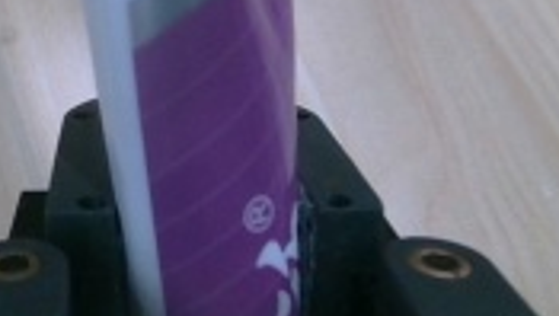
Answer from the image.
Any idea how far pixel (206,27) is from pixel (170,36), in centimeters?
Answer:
0.3 cm
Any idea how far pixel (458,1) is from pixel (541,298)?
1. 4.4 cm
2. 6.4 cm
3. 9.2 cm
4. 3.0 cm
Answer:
3
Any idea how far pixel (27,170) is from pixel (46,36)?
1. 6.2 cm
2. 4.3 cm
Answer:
2
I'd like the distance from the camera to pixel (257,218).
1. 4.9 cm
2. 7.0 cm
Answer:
2
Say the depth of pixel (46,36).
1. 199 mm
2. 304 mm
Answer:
1
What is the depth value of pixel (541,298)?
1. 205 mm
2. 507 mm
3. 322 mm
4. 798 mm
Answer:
1
